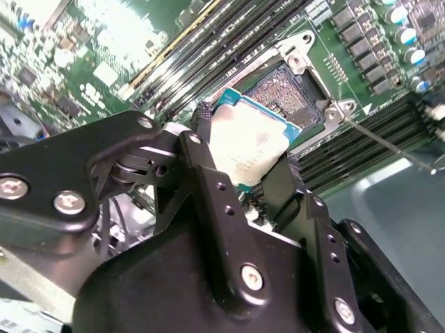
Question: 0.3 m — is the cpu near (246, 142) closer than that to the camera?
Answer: Yes.

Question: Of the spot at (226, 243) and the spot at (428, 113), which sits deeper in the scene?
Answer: spot at (428, 113)

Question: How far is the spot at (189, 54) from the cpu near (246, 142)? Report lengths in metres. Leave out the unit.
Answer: 0.073

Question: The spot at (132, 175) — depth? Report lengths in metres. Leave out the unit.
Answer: 0.100

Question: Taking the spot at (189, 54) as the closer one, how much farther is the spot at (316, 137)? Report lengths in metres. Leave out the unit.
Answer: 0.029

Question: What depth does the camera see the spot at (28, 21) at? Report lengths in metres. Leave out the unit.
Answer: 0.170

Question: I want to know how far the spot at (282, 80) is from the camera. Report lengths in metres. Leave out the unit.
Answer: 0.179

